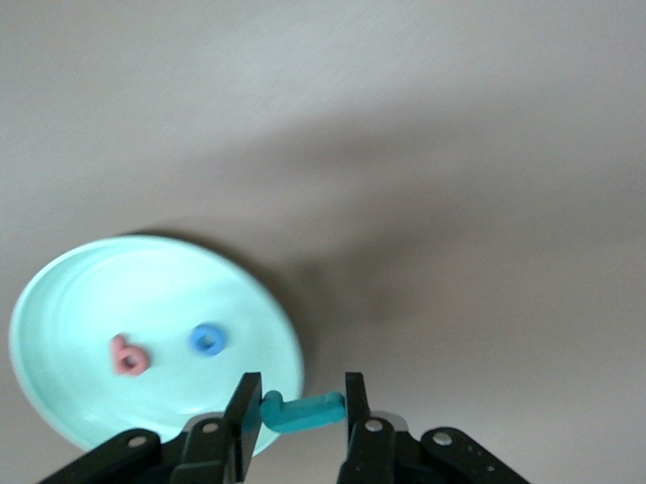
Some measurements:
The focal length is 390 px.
What's the distance to pixel (294, 157) from the camera position? A rough figure will do. Spell it out.
ten inches
Figure out whether the green plate at pixel (82, 304) or pixel (303, 409) is nearer the camera.
pixel (303, 409)
depth of pixel (131, 26)
A rough figure will do. Spell it out.
nine inches
Please tell me the depth of pixel (469, 114) as seen from the camera. A rough figure will do. Spell it out.
nine inches
Say how far pixel (158, 122) is from the green plate at pixel (82, 304). A rough figure will do. Spell it out.
five inches
How far off is pixel (557, 108) from whoever took this picture? A rough figure will do. Spell it out.
nine inches
depth from camera for pixel (118, 117)
A rough figure will do. Spell it out.
nine inches
